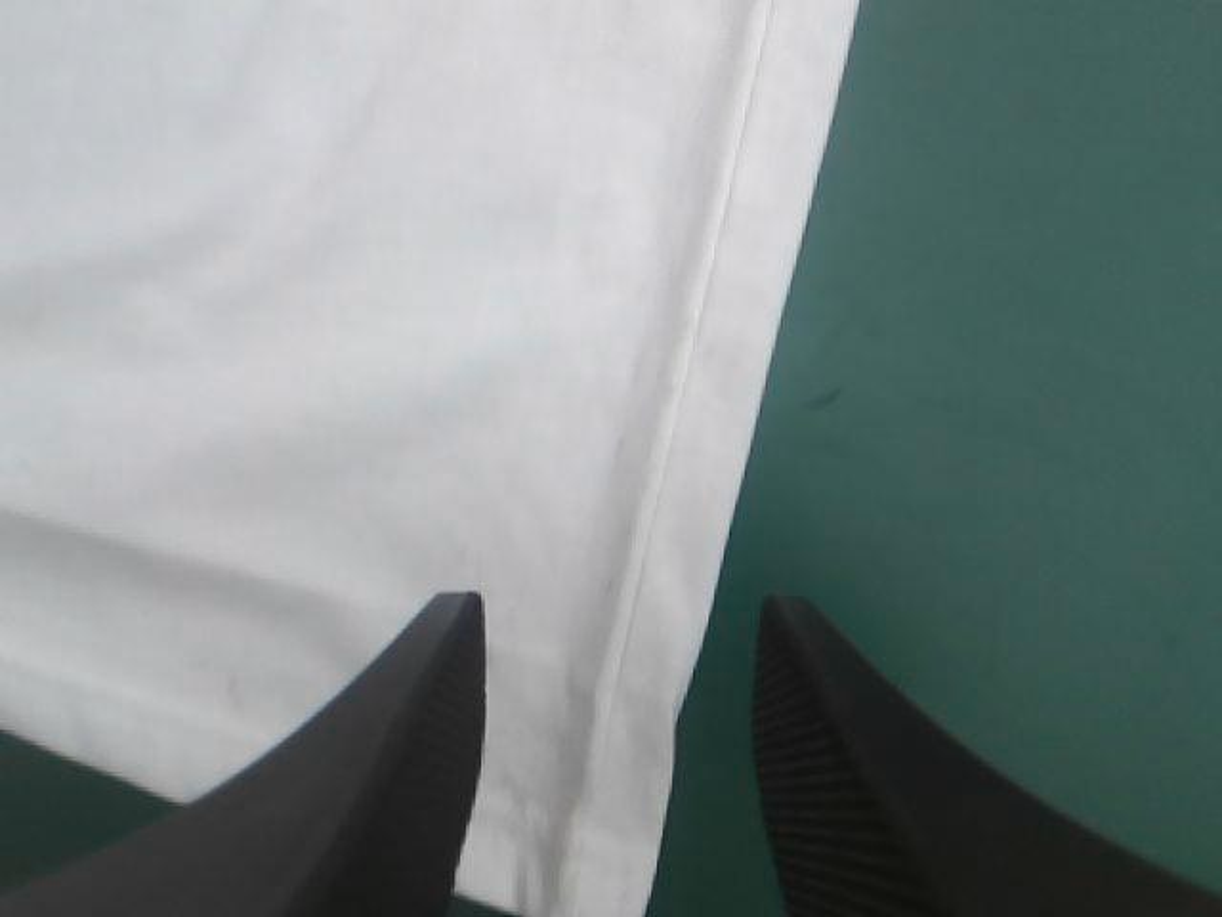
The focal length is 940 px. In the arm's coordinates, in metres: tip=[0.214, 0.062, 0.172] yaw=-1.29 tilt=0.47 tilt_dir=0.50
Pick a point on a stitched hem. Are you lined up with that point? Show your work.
Stitched hem: pixel (709, 404)
Going straight down, the gripper lands at: (654, 595)
Error right in the picture ≈ 0.011 m
Error up in the picture ≈ 0.043 m
Picture right, in the arm's axes = (cos(yaw), sin(yaw)) = (cos(-1.29), sin(-1.29)) = (0.277, -0.961)
Picture up, in the arm's axes = (-sin(yaw), cos(yaw)) = (0.961, 0.277)
Move = error right × picture right + error up × picture up = 0.011 × (0.277, -0.961) + 0.043 × (0.961, 0.277) = (0.044, 0.001) m
New position = tip + move = (0.214, 0.062) + (0.044, 0.001) = (0.258, 0.063) m
Length of the move = √(0.044² + 0.001²) = 0.044 m
Lined up (within 0.02 m)? 0.044 ≥ 0.02, so no
